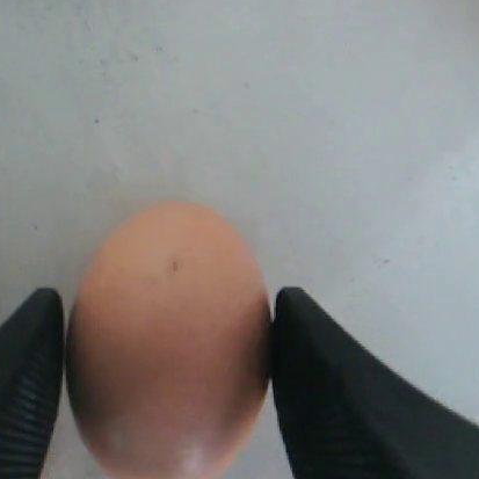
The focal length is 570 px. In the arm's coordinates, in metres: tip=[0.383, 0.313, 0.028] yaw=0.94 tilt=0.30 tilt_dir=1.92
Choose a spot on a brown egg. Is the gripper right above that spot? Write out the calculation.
Brown egg: at (166, 340)
Going straight down, the gripper lands at: (171, 327)
Error right in the image ≈ -0.004 m
Error up in the image ≈ 0.003 m
Image right, in the arm's axes = (cos(yaw), sin(yaw)) = (cos(0.94), sin(0.94)) = (0.590, 0.808)
Image up, in the arm's axes = (-sin(yaw), cos(yaw)) = (-0.808, 0.590)
Move = error right × image right + error up × image up = -0.004 × (0.590, 0.808) + 0.003 × (-0.808, 0.590) = (-0.005, -0.001) m
Target = tip + move = (0.383, 0.313) + (-0.005, -0.001) = (0.378, 0.312) m
Length of the move = √((-0.005)² + (-0.001)²) = 0.005 m
Lined up (within 0.02 m)? 0.005 < 0.02, so yes
